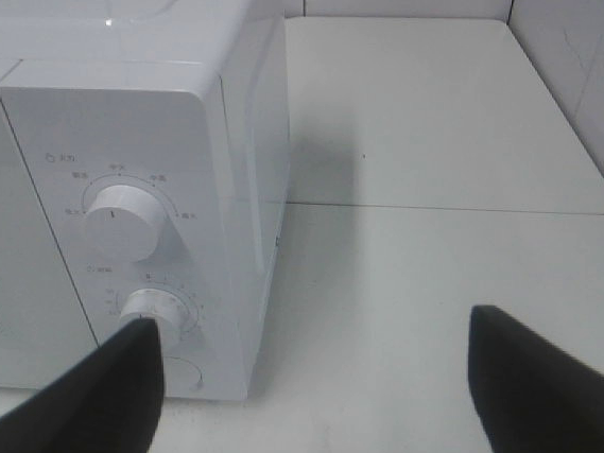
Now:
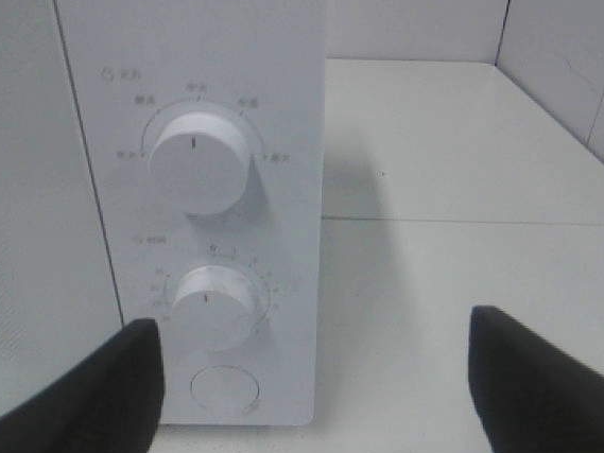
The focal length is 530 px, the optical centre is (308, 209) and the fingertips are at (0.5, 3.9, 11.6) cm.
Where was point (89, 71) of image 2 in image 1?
[37, 155]
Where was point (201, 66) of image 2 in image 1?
[117, 153]
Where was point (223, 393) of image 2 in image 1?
[174, 375]
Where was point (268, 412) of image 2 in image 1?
[210, 390]
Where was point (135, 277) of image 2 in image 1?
[93, 294]
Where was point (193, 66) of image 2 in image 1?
[111, 153]
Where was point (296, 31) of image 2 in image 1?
[185, 129]
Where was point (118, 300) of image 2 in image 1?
[83, 309]
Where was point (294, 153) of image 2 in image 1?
[199, 212]
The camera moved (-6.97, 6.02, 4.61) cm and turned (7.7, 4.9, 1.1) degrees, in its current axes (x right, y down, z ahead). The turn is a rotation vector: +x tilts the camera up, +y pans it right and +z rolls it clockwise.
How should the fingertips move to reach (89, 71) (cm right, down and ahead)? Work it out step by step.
In image 1: (37, 155)
Lens distortion: small
Corrected for the turn = (37, 155) rotated by (-7.7, -4.9, -1.1) degrees = (-22, 231)
Parallax in y = 231 - 71 = 160 px
Pixels from centre = 231 - 209 = 22 px
Depth = (focal length × move down - pixels from centre × move ahead) / parallax = (530 × 6.02 - 22 × 4.61) / 160 = (3190.6 - 101.42) / 160 = 3089.18 / 160 = 19.3 cm
Right of the camera = (x - centre x) × depth / focal length = (89 - 308) × 19.3 / 530 = -8.0 cm
Down from the camera = (y - centre y) × depth / focal length = (71 - 209) × 19.3 / 530 = -5.0 cm
From the fingertips = (right, down, depth) - fingertips = (-8.0, -5.0, 19.3) - (0.5, 3.9, 11.6) = (-8.5, -8.9, 7.7) cm
Between the fingers? no
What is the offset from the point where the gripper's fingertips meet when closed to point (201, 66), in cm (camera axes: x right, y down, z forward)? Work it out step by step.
In image 1: (117, 153)
Lens distortion: small
Corrected for the turn = (117, 153) rotated by (-7.7, -4.9, -1.1) degrees = (65, 228)
Parallax in y = 228 - 66 = 162 px
Pixels from centre = 228 - 209 = 19 px
Depth = (focal length × move down - pixels from centre × move ahead) / parallax = (530 × 6.02 - 19 × 4.61) / 162 = (3190.6 - 87.59) / 162 = 3103.01 / 162 = 19.2 cm
Right of the camera = (x - centre x) × depth / focal length = (201 - 308) × 19.2 / 530 = -3.9 cm
Down from the camera = (y - centre y) × depth / focal length = (66 - 209) × 19.2 / 530 = -5.2 cm
From the fingertips = (right, down, depth) - fingertips = (-3.9, -5.2, 19.2) - (0.5, 3.9, 11.6) = (-4.4, -9.1, 7.6) cm
Between the fingers? no
